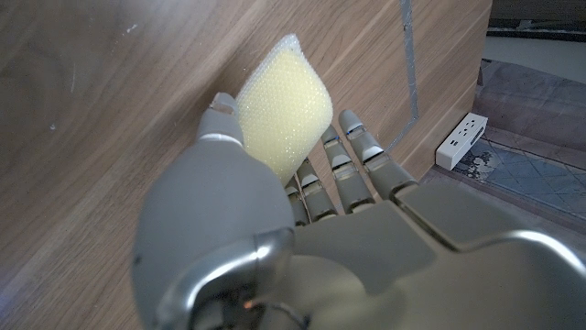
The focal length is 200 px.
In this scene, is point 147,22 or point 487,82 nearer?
point 147,22

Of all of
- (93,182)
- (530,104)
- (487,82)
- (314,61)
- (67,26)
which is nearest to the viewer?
(67,26)

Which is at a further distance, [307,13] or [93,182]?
[307,13]

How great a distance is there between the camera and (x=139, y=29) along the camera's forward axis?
15.3 cm

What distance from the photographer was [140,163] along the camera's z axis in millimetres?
196

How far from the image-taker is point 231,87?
0.207 meters

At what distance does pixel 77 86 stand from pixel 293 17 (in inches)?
7.50

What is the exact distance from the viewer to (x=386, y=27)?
0.908ft

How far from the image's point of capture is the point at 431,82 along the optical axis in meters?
0.402

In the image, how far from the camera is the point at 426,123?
472mm

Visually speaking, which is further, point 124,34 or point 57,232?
point 57,232

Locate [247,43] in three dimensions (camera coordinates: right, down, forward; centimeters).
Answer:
(-3.9, -11.2, 19.6)

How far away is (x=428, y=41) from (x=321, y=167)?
0.261 metres

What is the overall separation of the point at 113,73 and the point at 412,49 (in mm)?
389

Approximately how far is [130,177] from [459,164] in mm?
772

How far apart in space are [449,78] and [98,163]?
0.592 m

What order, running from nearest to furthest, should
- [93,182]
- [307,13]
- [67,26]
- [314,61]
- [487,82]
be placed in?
1. [67,26]
2. [93,182]
3. [307,13]
4. [314,61]
5. [487,82]

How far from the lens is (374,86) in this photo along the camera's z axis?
0.318m

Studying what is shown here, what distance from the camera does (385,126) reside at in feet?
1.270

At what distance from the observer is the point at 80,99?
154 millimetres

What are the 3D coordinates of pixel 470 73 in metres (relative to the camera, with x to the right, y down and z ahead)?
(0.422, -0.206, 0.473)

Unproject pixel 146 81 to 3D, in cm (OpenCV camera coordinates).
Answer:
(-11.8, -6.8, 16.9)
